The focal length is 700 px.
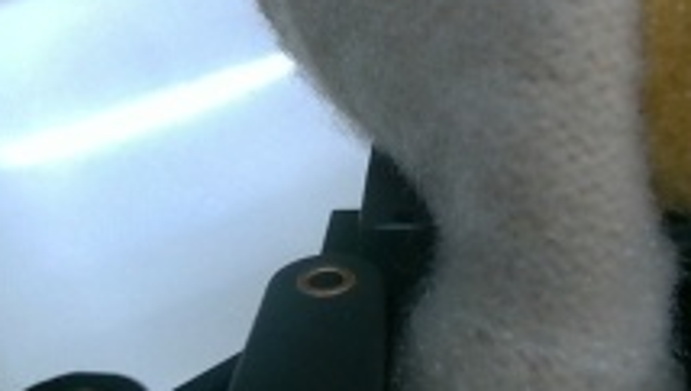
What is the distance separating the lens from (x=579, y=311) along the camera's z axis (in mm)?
69

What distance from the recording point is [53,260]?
0.913 ft

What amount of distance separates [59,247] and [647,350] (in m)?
0.250

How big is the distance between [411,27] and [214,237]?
0.702ft

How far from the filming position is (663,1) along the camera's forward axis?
0.206 ft

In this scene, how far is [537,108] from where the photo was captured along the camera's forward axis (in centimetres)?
6.6

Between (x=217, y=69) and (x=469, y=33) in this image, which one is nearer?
(x=469, y=33)

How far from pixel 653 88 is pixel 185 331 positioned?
0.232 meters

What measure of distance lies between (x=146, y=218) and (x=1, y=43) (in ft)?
0.298

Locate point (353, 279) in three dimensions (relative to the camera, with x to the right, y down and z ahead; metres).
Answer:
(0.001, 0.010, 0.080)

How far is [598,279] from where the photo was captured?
0.226 feet

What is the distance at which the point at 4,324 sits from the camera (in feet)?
0.897

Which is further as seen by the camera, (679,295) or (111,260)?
(111,260)

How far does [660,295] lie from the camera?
72 mm

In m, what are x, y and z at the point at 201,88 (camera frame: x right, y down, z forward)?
(-0.055, -0.042, 0.287)

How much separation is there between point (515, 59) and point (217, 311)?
0.223 m

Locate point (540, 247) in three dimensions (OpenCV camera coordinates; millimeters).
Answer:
(20, 5, 69)

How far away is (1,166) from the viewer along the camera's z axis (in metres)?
0.285

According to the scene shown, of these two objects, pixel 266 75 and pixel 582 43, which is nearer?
pixel 582 43

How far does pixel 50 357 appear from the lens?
0.889ft
